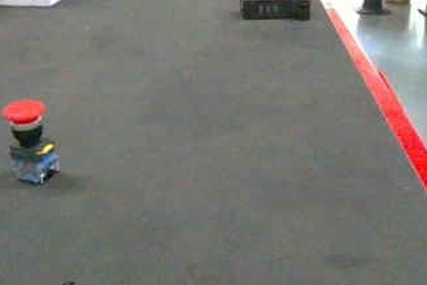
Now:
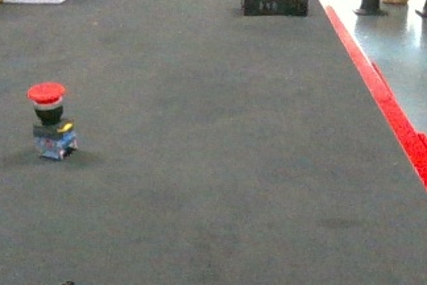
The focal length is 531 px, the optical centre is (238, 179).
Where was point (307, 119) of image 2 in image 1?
[310, 136]
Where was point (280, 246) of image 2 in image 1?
out of view
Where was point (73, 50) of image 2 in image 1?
[62, 58]
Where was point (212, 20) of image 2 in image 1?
[210, 24]
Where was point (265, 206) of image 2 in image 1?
[264, 239]
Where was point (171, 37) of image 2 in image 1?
[167, 43]
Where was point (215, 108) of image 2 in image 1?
[211, 123]
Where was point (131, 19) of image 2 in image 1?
[124, 23]
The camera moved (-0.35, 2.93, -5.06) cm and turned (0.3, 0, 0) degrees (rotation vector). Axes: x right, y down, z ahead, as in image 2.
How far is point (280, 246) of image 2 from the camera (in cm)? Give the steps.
Match in image 1: out of view, so can't triangulate
Depth by eye ≈ 46.8 cm
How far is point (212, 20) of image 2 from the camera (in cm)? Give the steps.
Match in image 1: (210, 24)
Lens distortion: small
With the camera's turn undone = (210, 24) rotated by (-0.3, 0, 0) degrees = (210, 27)
Shift in y = 27 − 20 = 7 px, too small to triangulate
Depth by eye ≈ 112.1 cm
